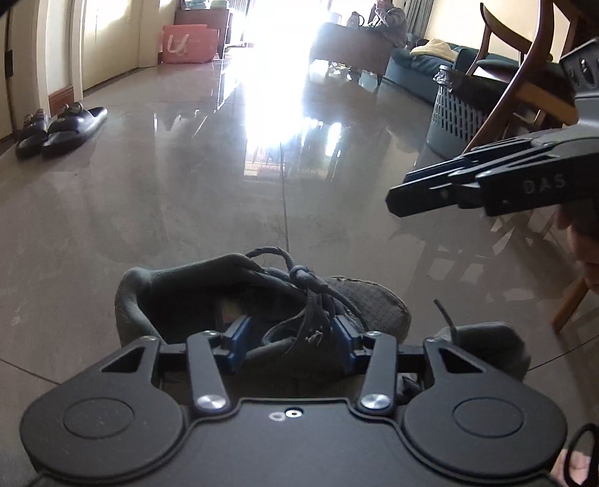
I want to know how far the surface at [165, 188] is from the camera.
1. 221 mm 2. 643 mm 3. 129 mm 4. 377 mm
4
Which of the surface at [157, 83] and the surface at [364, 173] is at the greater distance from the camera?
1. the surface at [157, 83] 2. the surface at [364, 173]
1
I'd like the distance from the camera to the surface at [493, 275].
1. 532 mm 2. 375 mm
2
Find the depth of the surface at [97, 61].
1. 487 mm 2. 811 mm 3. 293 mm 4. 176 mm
2
